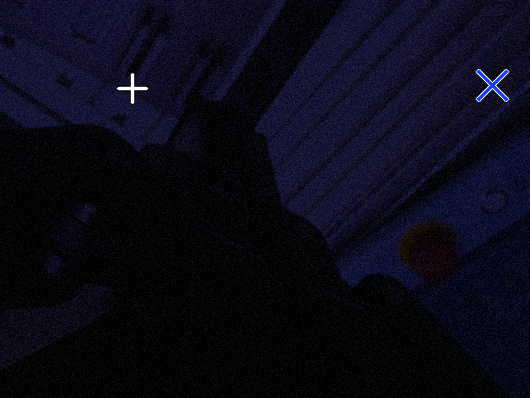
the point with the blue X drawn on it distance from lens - 0.413 m
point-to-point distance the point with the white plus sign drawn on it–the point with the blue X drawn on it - 0.218 m
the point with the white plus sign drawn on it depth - 0.379 m
